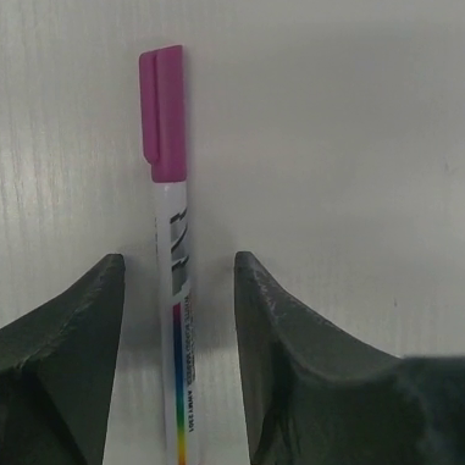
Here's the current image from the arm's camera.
- How far off are the gripper fingertips from the purple cap?
- ~2.0 inches.
